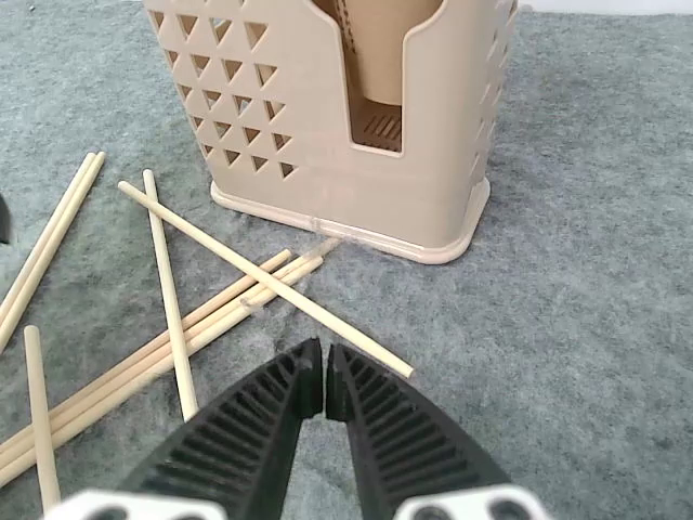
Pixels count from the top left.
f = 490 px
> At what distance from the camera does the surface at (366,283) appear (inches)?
9.0 inches
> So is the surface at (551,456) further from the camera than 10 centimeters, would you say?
Yes
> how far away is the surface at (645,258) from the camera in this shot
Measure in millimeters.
226 millimeters
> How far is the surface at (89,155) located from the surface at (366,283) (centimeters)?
19.8 centimeters
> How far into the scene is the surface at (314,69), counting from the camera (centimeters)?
18.0 centimeters
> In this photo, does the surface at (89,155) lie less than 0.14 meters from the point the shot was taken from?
No
